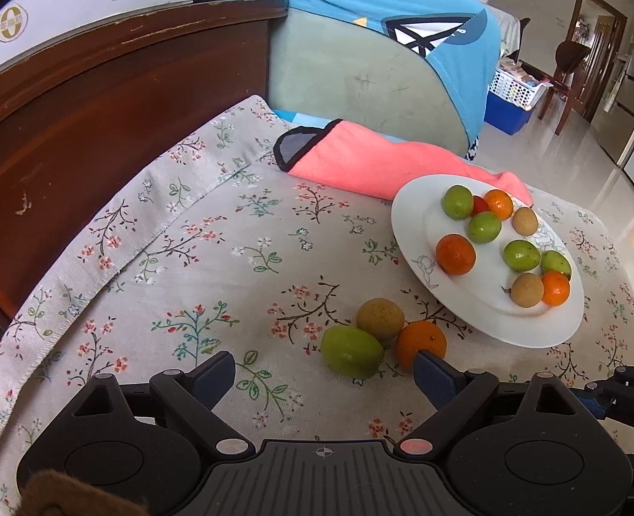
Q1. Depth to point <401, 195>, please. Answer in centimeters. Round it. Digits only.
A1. 27

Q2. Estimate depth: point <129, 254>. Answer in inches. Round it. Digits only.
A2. 8

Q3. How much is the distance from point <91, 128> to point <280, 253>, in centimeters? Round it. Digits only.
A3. 19

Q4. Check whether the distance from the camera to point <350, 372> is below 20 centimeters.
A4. Yes

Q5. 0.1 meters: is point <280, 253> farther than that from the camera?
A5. Yes

